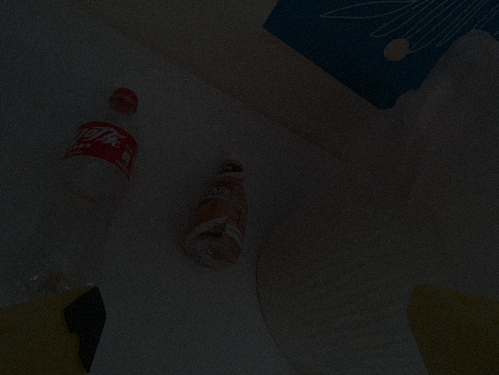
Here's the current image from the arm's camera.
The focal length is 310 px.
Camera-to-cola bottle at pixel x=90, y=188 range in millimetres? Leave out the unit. 284
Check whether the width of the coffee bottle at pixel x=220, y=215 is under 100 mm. yes
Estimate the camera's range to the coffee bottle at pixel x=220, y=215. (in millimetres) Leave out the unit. 320
